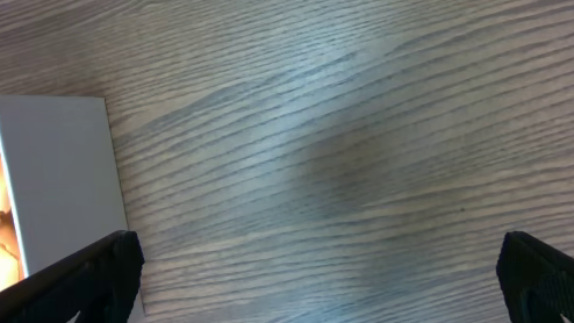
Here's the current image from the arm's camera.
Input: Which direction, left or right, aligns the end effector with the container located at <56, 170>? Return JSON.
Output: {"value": "left"}
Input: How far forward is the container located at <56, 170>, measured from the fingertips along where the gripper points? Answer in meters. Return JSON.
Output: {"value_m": 0.133}
